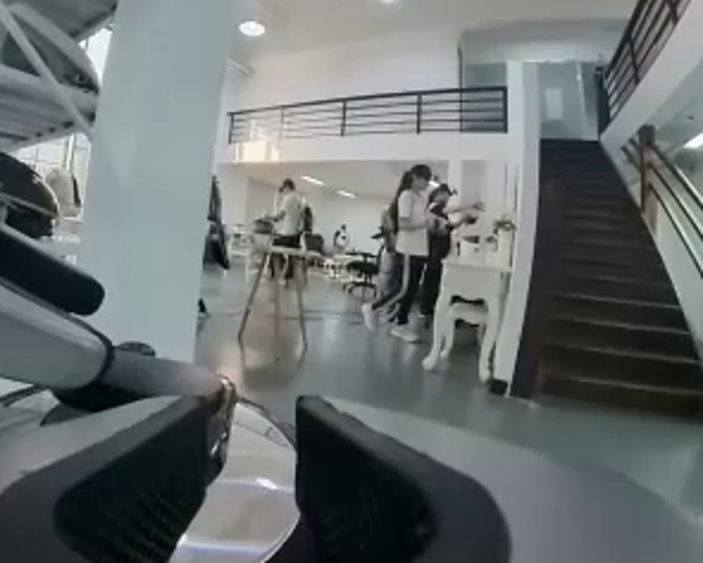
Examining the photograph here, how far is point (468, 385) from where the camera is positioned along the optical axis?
2459mm

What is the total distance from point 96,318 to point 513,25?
763.0 centimetres

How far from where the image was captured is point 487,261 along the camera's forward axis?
2661mm

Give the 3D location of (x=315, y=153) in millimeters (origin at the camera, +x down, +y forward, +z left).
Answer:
(-2437, 6645, 621)

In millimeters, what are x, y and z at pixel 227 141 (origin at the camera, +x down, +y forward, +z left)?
(-2974, 6968, 2564)

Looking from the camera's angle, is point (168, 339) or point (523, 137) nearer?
point (168, 339)

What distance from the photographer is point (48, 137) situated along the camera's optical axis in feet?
3.66

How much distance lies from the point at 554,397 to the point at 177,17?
2.73 m

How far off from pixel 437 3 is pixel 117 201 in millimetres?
7408

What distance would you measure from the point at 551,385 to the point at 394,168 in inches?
196.79

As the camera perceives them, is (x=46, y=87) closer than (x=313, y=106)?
Yes

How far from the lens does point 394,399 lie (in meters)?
2.15

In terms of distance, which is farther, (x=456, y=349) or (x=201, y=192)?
(x=456, y=349)

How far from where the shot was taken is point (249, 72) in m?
6.77

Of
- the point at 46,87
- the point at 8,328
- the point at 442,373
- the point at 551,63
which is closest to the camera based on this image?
the point at 8,328

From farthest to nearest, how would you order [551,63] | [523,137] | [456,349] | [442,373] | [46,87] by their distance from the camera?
[551,63]
[456,349]
[442,373]
[523,137]
[46,87]

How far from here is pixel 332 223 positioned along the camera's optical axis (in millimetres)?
6760

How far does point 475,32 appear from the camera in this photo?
19.361 feet

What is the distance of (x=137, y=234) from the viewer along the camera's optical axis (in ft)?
2.32

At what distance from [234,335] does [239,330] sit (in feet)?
0.21

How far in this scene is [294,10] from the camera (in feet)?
20.72

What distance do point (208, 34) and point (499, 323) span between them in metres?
2.43

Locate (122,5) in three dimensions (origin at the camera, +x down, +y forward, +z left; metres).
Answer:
(-0.720, 0.641, 0.564)
